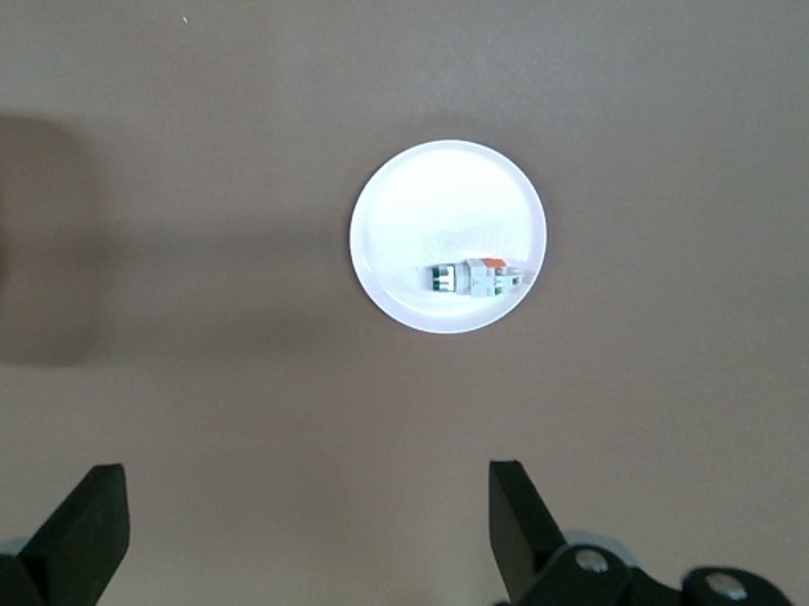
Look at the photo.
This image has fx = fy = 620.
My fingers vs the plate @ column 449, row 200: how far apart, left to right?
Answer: Right by 4.3 in
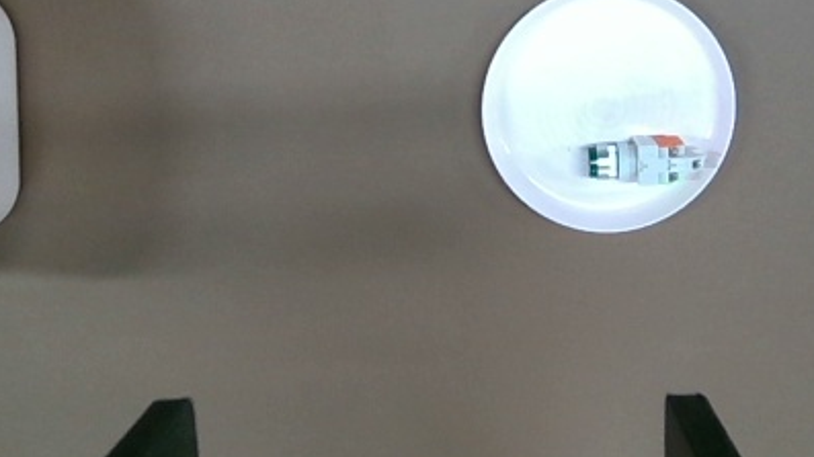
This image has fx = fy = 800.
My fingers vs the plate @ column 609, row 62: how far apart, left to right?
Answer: Right by 4.2 in
